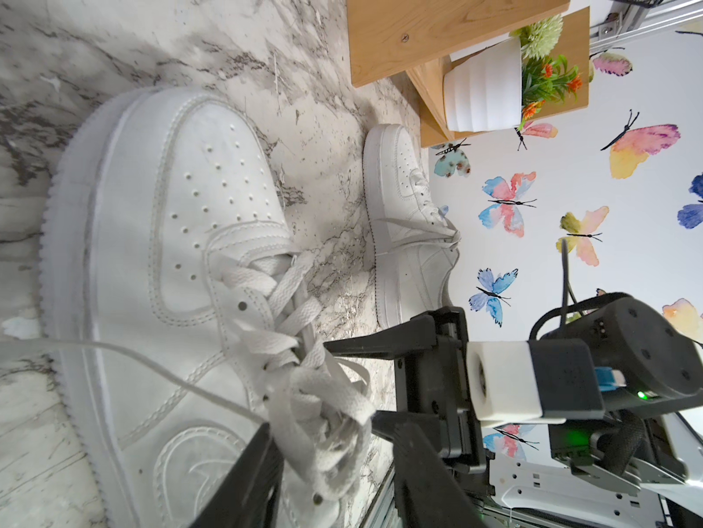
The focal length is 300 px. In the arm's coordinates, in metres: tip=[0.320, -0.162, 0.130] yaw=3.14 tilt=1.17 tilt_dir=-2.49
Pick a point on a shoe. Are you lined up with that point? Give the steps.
Shoe: at (174, 266)
Where the gripper would land if lowered vertically: (235, 413)
Gap right in the picture ≈ -0.017 m
Gap up in the picture ≈ 0.054 m
Picture right, in the arm's axes = (cos(yaw), sin(yaw)) = (cos(3.14), sin(3.14)) = (-1.000, 0.002)
Picture up, in the arm's axes = (-sin(yaw), cos(yaw)) = (-0.002, -1.000)
Move = gap right × picture right + gap up × picture up = -0.017 × (-1.000, 0.002) + 0.054 × (-0.002, -1.000) = (0.017, -0.054) m
New position = tip + move = (0.320, -0.162) + (0.017, -0.054) = (0.337, -0.216) m
Distance to move = √(0.017² + (-0.054)²) = 0.057 m
Lined up (within 0.02 m)? 0.057 ≥ 0.02, so no
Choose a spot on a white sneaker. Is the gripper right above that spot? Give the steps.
White sneaker: at (414, 237)
Where the gripper would land if lowered vertically: (235, 413)
Gap right in the picture ≈ 0.294 m
Gap up in the picture ≈ 0.123 m
Picture right, in the arm's axes = (cos(yaw), sin(yaw)) = (cos(3.14), sin(3.14)) = (-1.000, 0.002)
Picture up, in the arm's axes = (-sin(yaw), cos(yaw)) = (-0.002, -1.000)
Move = gap right × picture right + gap up × picture up = 0.294 × (-1.000, 0.002) + 0.123 × (-0.002, -1.000) = (-0.294, -0.122) m
New position = tip + move = (0.320, -0.162) + (-0.294, -0.122) = (0.026, -0.284) m
Distance to move = √((-0.294)² + (-0.122)²) = 0.318 m
Lined up (within 0.02 m)? 0.318 ≥ 0.02, so no
